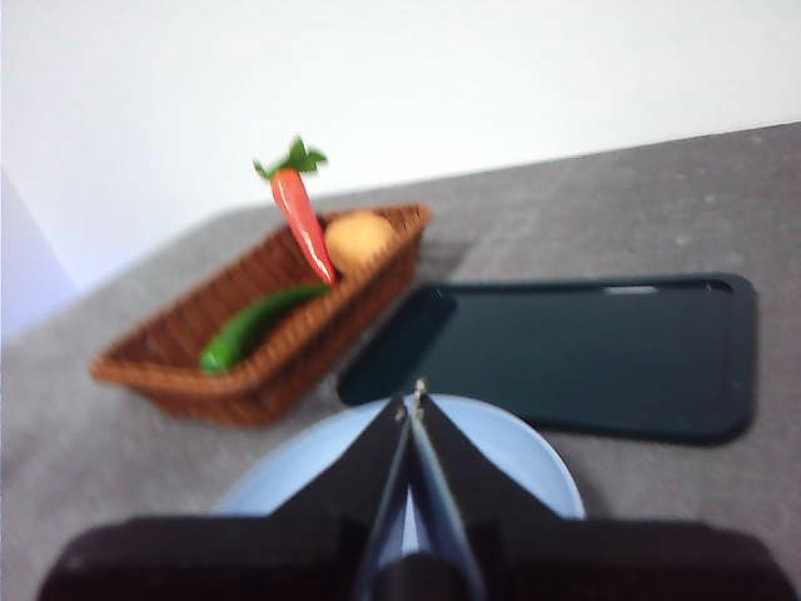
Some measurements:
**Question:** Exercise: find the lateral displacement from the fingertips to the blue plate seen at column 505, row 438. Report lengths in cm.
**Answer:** 5.0 centimetres right

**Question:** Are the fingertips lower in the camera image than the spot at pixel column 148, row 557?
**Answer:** Nope

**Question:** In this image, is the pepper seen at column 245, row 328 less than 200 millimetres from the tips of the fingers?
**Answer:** Nope

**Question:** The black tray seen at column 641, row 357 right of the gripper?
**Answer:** Yep

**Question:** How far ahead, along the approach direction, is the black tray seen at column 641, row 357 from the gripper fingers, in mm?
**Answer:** 205 millimetres

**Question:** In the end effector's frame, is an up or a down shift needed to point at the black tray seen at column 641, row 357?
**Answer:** Down

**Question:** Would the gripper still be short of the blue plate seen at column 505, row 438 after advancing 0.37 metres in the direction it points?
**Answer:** Nope

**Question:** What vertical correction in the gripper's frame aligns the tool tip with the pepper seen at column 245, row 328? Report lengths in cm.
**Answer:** 12.2 centimetres down

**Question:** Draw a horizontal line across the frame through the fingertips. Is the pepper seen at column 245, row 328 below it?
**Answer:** Nope

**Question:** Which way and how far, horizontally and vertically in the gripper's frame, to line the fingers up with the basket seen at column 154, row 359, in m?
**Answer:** 0.217 metres left and 0.150 metres down

